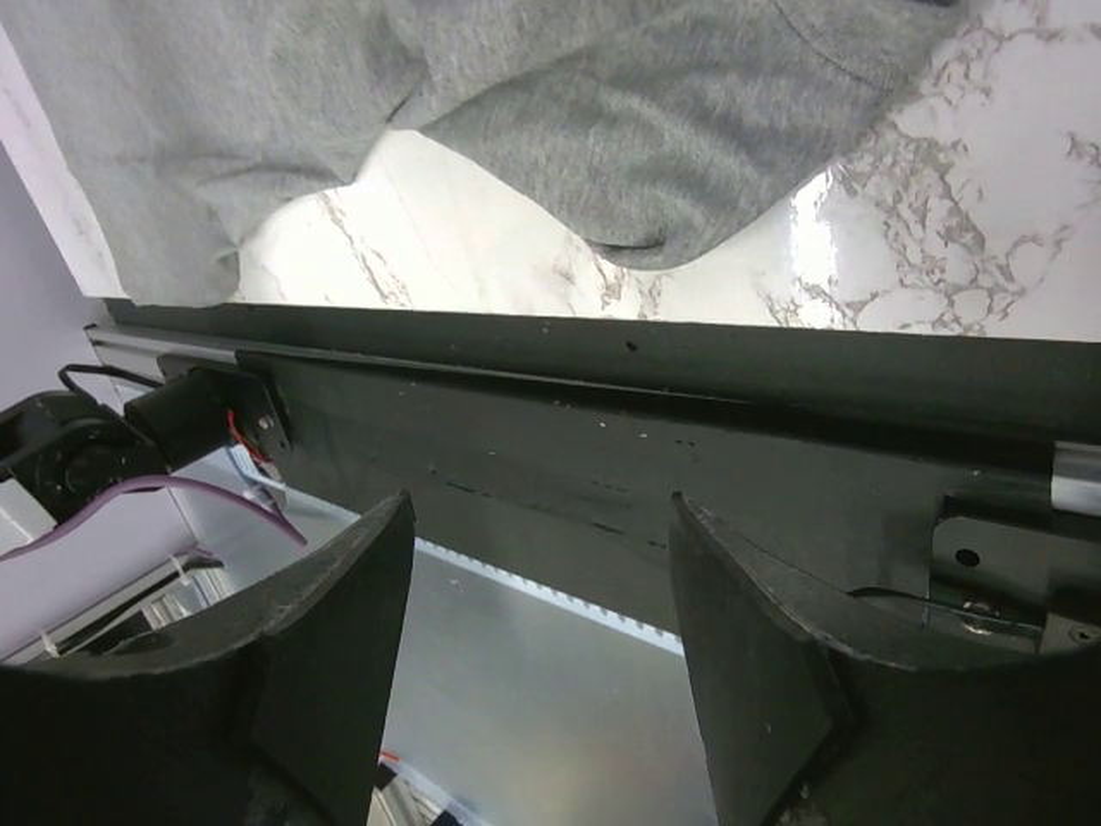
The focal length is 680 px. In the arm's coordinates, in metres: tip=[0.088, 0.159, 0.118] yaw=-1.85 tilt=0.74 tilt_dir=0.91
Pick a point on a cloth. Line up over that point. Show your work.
Cloth: at (656, 121)
Where the gripper would land: (757, 329)
Offset right in the image ≈ -0.035 m
Offset up in the image ≈ 0.062 m
Image right, in the arm's axes = (cos(yaw), sin(yaw)) = (cos(-1.85), sin(-1.85)) = (-0.276, -0.961)
Image up, in the arm's axes = (-sin(yaw), cos(yaw)) = (0.961, -0.276)
Move = offset right × image right + offset up × image up = -0.035 × (-0.276, -0.961) + 0.062 × (0.961, -0.276) = (0.069, 0.017) m
New position = tip + move = (0.088, 0.159) + (0.069, 0.017) = (0.157, 0.176) m
Length of the move = √(0.069² + 0.017²) = 0.071 m
Already lined up (within 0.02 m)? 0.071 ≥ 0.02, so no
